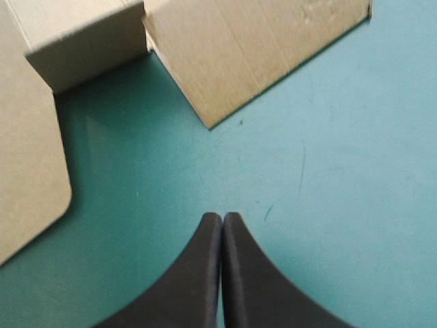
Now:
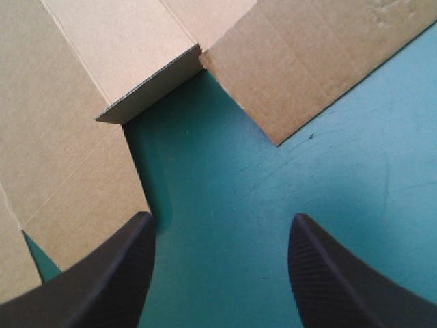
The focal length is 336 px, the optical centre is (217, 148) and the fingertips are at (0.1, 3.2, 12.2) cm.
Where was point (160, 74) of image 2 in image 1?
[102, 23]
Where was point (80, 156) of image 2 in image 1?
[2, 127]
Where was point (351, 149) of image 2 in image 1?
[275, 135]
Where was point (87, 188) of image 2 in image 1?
[3, 161]
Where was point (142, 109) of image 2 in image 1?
[79, 81]
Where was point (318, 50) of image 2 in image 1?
[253, 35]
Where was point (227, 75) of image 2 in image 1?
[168, 43]
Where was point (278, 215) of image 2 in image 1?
[203, 196]
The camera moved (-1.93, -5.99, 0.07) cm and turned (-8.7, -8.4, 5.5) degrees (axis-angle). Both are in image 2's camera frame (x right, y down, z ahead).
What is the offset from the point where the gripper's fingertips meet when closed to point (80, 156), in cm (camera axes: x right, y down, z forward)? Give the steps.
Match in image 1: (2, 127)
Lens distortion: small
Corrected for the turn = (2, 127) rotated by (8.7, 8.4, -5.5) degrees = (60, 96)
Parallax in y = 96 − 156 = -60 px
Pixels from centre = 96 − 148 = -52 px
Depth = (focal length × move down − pixels from centre × move ahead) ÷ parallax = (336 × (-5.99) − (-52) × 0.07) ÷ (-60) = (-2012.64 − (-3.64)) ÷ (-60) = -2009 ÷ (-60) = 33.5 cm
Right of the camera = (x − centre x) × depth ÷ focal length = (80 − 217) × 33.5 ÷ 336 = -13.7 cm
Down from the camera = (y − centre y) × depth ÷ focal length = (156 − 148) × 33.5 ÷ 336 = 0.8 cm
From the fingertips = (right, down, depth) − fingertips = (-13.7, 0.8, 33.5) − (0.1, 3.2, 12.2) = (-13.8, -2.4, 21.3) cm
Between the fingers? no
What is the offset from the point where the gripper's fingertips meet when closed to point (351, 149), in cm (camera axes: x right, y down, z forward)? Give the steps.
Match in image 1: (275, 135)
Lens distortion: small
Corrected for the turn = (275, 135) rotated by (8.7, 8.4, -5.5) degrees = (325, 73)
Parallax in y = 73 − 149 = -76 px
Pixels from centre = 73 − 148 = -75 px
Depth = (focal length × move down − pixels from centre × move ahead) ÷ parallax = (336 × (-5.99) − (-75) × 0.07) ÷ (-76) = (-2012.64 − (-5.25)) ÷ (-76) = -2007.39 ÷ (-76) = 26.4 cm
Right of the camera = (x − centre x) × depth ÷ focal length = (351 − 217) × 26.4 ÷ 336 = 10.5 cm
Down from the camera = (y − centre y) × depth ÷ focal length = (149 − 148) × 26.4 ÷ 336 = 0.1 cm
From the fingertips = (right, down, depth) − fingertips = (10.5, 0.1, 26.4) − (0.1, 3.2, 12.2) = (10.4, -3.1, 14.2) cm
Between the fingers? no
